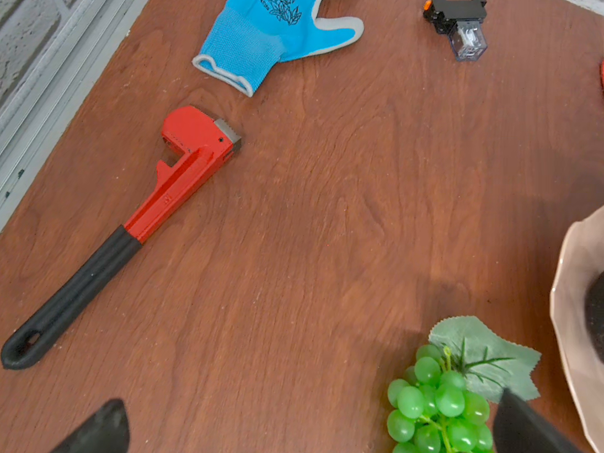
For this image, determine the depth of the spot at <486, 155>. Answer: Estimated at 37.6 cm.
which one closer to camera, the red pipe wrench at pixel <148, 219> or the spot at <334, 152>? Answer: That's the red pipe wrench at pixel <148, 219>.
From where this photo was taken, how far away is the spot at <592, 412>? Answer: Around 29.2 cm.
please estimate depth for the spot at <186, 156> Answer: I'd estimate 30.5 cm.
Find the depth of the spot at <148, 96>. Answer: The camera is 34.3 cm from the spot at <148, 96>.
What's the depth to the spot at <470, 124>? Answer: Looks like 38.5 cm.
